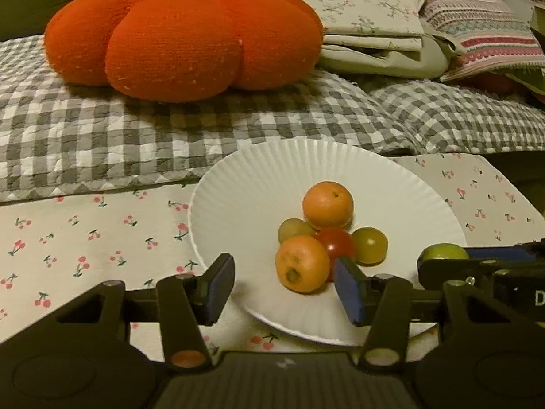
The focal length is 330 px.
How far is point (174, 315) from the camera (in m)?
0.079
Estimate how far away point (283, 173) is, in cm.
29.6
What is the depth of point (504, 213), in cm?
32.4
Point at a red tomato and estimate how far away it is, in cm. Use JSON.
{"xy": [337, 241], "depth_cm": 22.2}
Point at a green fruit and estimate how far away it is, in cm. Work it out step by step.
Pixel: (369, 241)
Edge pixels: (368, 227), (373, 264)
Apparent size = √((373 − 368)² + (264 − 227)²) = 37 px
Actual size ≈ 2.8 cm
Depth = focal length × actual size / apparent size = 330 × 2.8 / 37 = 25.0 cm
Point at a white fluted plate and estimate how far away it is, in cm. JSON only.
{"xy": [256, 188], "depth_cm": 27.6}
